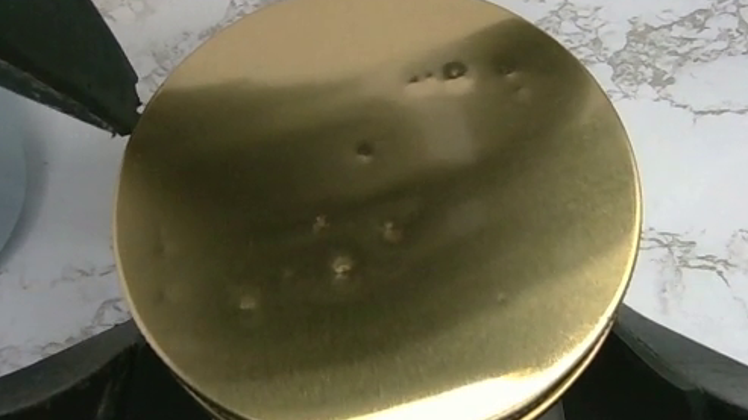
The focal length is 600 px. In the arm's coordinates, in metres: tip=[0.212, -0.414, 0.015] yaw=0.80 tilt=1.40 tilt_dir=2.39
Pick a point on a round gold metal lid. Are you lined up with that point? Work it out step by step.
Round gold metal lid: at (380, 200)
Where the gripper would land if it went straight down: (390, 284)
Gap right in the picture ≈ 0.005 m
Gap up in the picture ≈ -0.012 m, ignoring height (the point only appears above the landing spot because of the viewpoint)
Picture right, in the arm's axes = (cos(yaw), sin(yaw)) = (cos(0.80), sin(0.80)) = (0.697, 0.717)
Picture up, in the arm's axes = (-sin(yaw), cos(yaw)) = (-0.717, 0.697)
Move = gap right × picture right + gap up × picture up = 0.005 × (0.697, 0.717) + (-0.012) × (-0.717, 0.697) = (0.012, -0.005) m
Target = tip + move = (0.212, -0.414) + (0.012, -0.005) = (0.224, -0.419) m
Length of the move = √(0.012² + (-0.005)²) = 0.013 m
Lined up (within 0.02 m)? 0.013 < 0.02, so yes
